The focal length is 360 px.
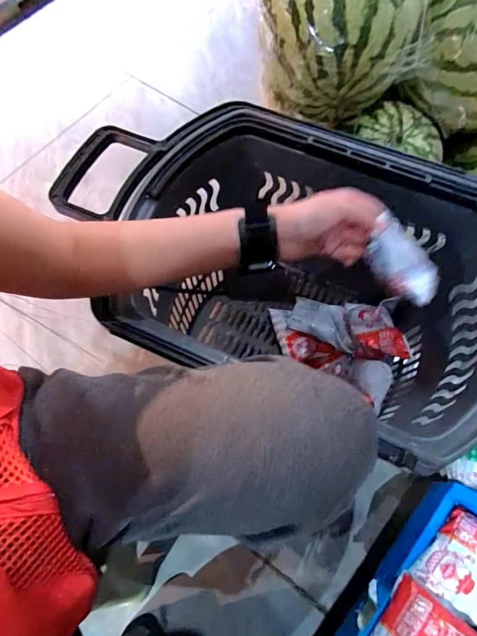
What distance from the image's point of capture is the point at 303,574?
2.011 feet

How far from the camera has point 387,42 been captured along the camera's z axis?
0.53 metres

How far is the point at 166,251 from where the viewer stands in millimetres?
361

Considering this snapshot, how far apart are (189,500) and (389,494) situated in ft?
2.01

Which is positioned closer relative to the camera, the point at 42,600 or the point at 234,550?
the point at 42,600

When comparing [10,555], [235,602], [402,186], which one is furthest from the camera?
[235,602]

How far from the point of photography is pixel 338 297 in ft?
2.42

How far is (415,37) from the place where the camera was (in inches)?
21.90

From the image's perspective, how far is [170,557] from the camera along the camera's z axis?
60.9 cm

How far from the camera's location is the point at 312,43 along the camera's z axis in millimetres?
528

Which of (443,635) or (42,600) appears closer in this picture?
(42,600)

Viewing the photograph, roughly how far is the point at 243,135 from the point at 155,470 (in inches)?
18.88

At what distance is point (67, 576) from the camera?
0.29 m

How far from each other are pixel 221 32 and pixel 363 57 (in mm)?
949

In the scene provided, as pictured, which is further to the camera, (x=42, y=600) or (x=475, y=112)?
(x=475, y=112)

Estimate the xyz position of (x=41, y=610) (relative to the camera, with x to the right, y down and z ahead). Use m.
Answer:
(-0.168, 0.249, 0.262)

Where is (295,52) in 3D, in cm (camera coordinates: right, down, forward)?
(7.3, -35.2, 54.8)

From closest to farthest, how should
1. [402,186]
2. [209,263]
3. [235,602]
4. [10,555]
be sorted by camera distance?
[10,555]
[209,263]
[402,186]
[235,602]

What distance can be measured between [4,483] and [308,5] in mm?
650

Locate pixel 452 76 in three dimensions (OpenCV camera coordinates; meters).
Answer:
(0.302, -0.336, 0.588)

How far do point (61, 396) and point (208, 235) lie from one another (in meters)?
0.21

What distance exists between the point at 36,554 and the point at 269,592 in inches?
19.51

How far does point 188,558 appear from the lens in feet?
2.02
